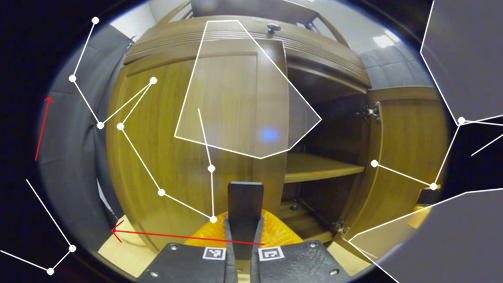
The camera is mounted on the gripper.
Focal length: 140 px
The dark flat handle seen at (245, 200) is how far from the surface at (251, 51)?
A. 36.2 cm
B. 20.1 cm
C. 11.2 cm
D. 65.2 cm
B

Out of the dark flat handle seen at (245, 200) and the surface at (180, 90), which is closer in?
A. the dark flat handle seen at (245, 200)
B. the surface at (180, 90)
A

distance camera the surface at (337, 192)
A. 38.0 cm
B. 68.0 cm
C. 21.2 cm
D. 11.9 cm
A

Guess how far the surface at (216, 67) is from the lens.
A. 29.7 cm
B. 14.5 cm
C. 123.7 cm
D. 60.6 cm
B

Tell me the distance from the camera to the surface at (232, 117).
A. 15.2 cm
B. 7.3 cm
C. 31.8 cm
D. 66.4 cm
A

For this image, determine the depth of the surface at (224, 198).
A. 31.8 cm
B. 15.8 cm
B

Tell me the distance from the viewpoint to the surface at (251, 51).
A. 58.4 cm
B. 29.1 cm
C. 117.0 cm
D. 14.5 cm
D

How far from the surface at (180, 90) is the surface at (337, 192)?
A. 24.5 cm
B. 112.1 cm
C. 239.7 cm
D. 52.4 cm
D

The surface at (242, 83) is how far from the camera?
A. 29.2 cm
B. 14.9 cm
B

